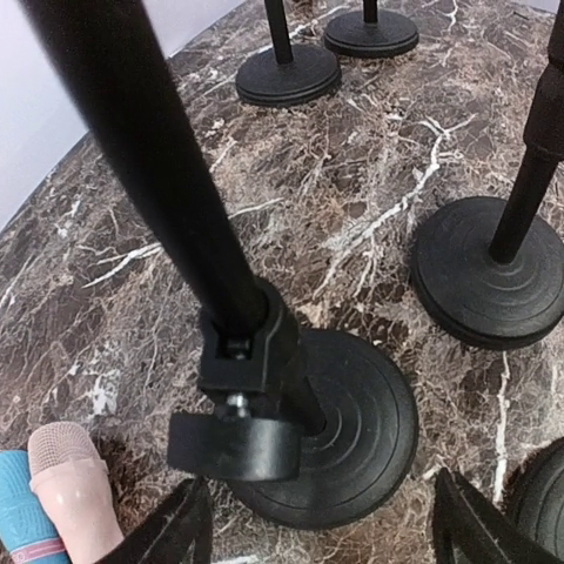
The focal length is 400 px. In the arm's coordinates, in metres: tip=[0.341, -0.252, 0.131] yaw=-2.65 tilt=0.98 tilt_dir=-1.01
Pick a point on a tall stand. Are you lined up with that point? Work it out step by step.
Tall stand: at (159, 176)
Where the gripper would land, going straight down: (346, 501)
Gap right in the image ≈ -0.010 m
Gap up in the image ≈ 0.032 m
Image right, in the arm's axes = (cos(yaw), sin(yaw)) = (cos(-2.65), sin(-2.65)) = (-0.882, -0.472)
Image up, in the arm's axes = (-sin(yaw), cos(yaw)) = (0.472, -0.882)
Move = gap right * image right + gap up * image up = -0.010 * (-0.882, -0.472) + 0.032 * (0.472, -0.882) = (0.024, -0.024) m
New position = tip + move = (0.341, -0.252) + (0.024, -0.024) = (0.365, -0.276) m
Distance to move = sqrt(0.024^2 + (-0.024)^2) = 0.034 m
Lined up (within 0.02 m)? 0.034 >= 0.02, so no
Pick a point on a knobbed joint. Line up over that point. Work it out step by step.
Knobbed joint: at (241, 405)
Where the gripper would land, going straight down: (346, 501)
Gap right in the image ≈ -0.013 m
Gap up in the image ≈ 0.017 m
Image right, in the arm's axes = (cos(yaw), sin(yaw)) = (cos(-2.65), sin(-2.65)) = (-0.882, -0.472)
Image up, in the arm's axes = (-sin(yaw), cos(yaw)) = (0.472, -0.882)
Move = gap right * image right + gap up * image up = -0.013 * (-0.882, -0.472) + 0.017 * (0.472, -0.882) = (0.019, -0.009) m
New position = tip + move = (0.341, -0.252) + (0.019, -0.009) = (0.360, -0.261) m
Distance to move = sqrt(0.019^2 + (-0.009)^2) = 0.021 m
Lined up already (within 0.02 m)? 0.021 >= 0.02, so no
